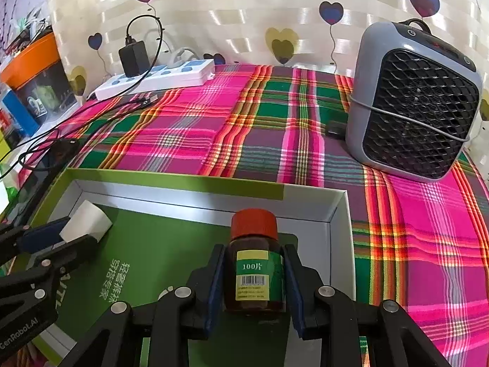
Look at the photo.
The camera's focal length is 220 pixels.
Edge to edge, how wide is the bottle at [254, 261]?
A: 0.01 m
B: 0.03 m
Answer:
B
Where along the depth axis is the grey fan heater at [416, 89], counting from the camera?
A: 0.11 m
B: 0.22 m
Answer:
A
